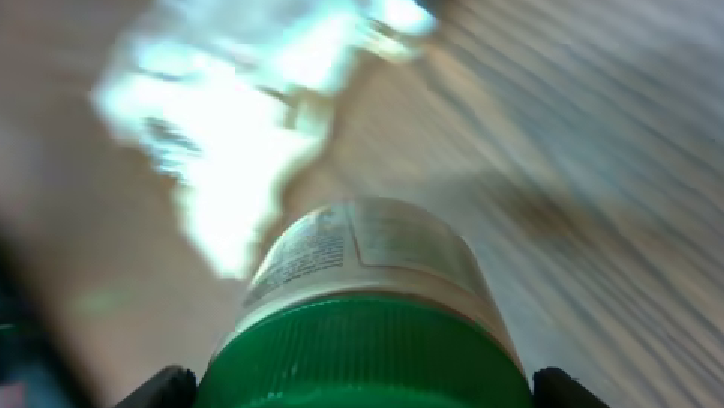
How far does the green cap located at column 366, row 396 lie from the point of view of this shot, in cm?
roughly 7cm
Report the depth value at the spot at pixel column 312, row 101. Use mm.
roughly 236mm
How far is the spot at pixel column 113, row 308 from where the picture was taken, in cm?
roughly 36cm
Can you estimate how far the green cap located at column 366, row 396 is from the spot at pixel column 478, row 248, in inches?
roughly 6in
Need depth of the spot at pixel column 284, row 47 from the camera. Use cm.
roughly 23cm
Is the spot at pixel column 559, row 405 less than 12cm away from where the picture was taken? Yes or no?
yes
